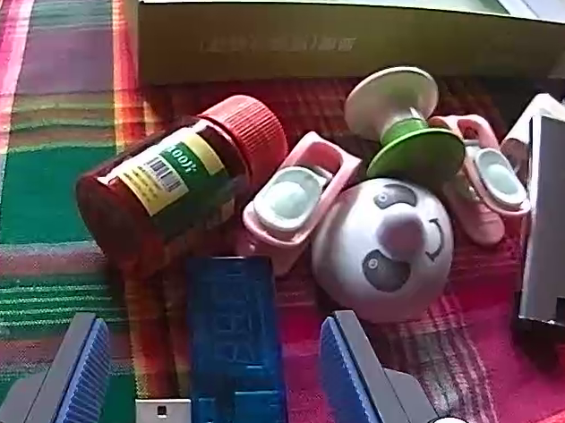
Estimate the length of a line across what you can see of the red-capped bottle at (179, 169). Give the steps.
Actual size ≈ 2.8 cm
Edge pixels: (160, 134), (213, 228)
Size in the image = √((213 - 160)² + (228 - 134)²) = 108 px
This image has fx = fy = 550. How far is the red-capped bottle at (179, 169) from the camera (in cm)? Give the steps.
Depth = focal length × actual size / size in the image = 550 × 2.8 / 108 = 14.3 cm
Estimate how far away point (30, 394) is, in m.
0.09
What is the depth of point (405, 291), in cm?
13.7
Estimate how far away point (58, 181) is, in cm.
16.9
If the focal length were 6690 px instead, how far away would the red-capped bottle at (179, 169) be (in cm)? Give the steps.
Depth = focal length × actual size / size in the image = 6690 × 2.8 / 108 = 173.4 cm
